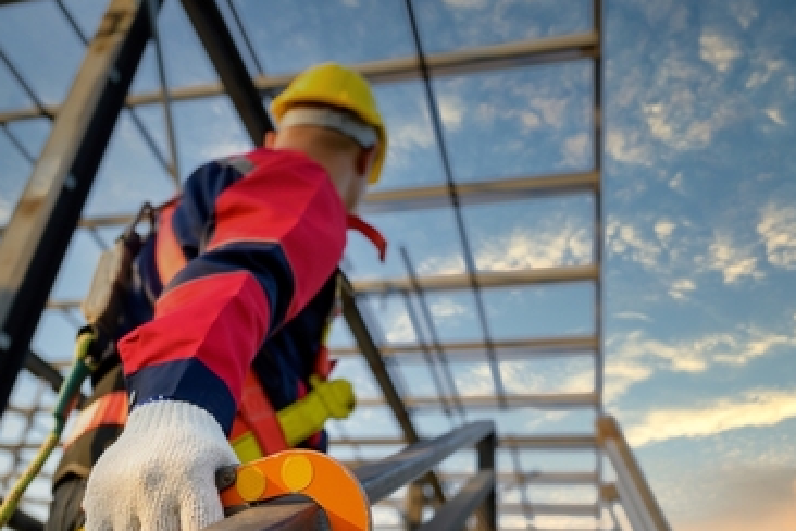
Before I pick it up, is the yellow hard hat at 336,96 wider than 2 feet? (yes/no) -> no
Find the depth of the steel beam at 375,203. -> roughly 13.6 feet
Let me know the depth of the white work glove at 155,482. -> roughly 2.6 feet
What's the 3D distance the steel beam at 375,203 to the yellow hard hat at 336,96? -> roughly 8.1 feet
